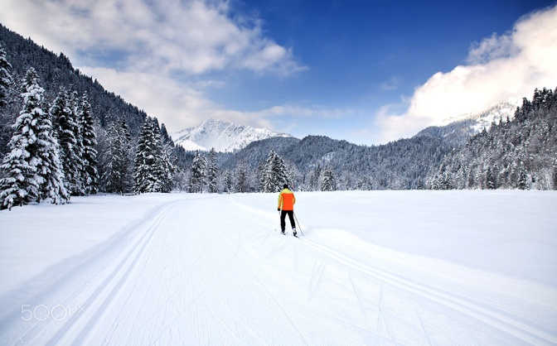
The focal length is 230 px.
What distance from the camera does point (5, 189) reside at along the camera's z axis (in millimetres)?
15242

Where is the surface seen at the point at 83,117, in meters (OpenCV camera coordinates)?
(-27.25, -7.70, 32.25)

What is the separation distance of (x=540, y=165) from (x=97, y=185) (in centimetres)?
10988

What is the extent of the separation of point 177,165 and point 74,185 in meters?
46.7

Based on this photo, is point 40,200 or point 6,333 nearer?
point 6,333

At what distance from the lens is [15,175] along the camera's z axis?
50.8 ft

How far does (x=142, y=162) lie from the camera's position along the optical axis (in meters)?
38.1

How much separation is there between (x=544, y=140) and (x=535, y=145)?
15.3 feet

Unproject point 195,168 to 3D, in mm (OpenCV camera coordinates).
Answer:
(-20647, -1130, 57250)

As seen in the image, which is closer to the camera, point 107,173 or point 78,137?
point 78,137

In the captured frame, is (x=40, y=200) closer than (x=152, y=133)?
Yes

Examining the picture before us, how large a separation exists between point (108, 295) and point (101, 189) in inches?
1997

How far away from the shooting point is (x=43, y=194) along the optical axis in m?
17.5

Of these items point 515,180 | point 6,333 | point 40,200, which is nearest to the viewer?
point 6,333

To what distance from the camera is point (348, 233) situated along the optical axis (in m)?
7.84

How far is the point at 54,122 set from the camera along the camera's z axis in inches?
1007

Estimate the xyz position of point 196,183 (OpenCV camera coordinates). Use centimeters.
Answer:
(-2050, 260, 5800)

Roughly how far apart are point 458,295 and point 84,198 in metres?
34.3

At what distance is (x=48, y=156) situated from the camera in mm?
17641

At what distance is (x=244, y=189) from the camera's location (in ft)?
211

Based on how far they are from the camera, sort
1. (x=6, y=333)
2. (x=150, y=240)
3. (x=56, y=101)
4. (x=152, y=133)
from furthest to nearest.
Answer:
(x=152, y=133), (x=56, y=101), (x=150, y=240), (x=6, y=333)

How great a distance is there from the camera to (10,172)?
15.3m

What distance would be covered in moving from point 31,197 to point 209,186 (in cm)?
4486
